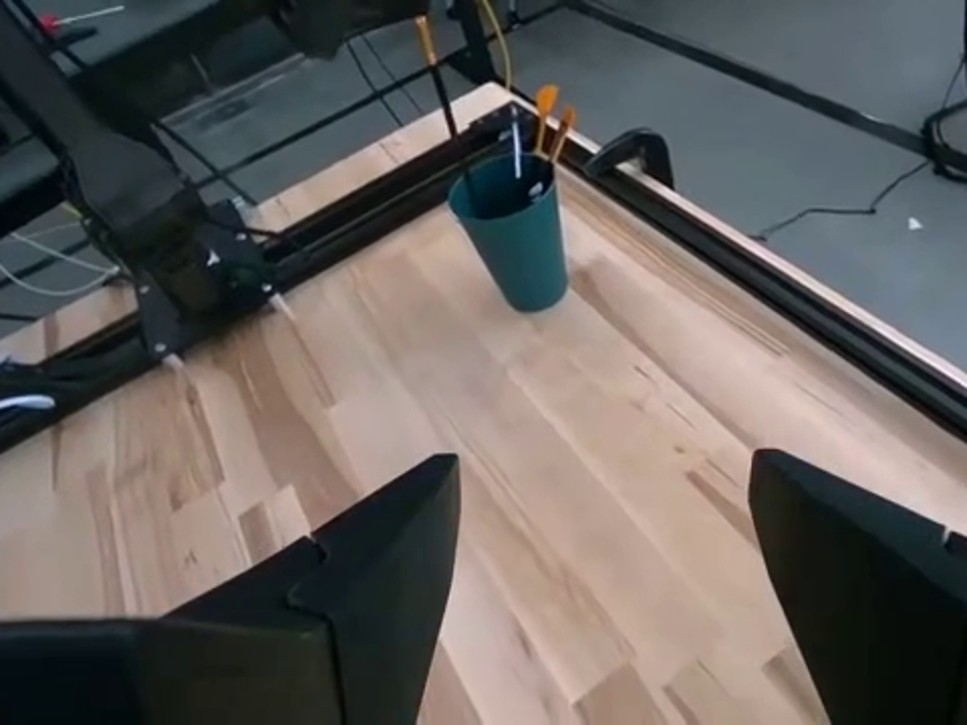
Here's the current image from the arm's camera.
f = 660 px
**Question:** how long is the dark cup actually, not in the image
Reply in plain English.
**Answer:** The longest side of the dark cup is approximately 11.8cm.

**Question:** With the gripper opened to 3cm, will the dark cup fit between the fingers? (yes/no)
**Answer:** No.

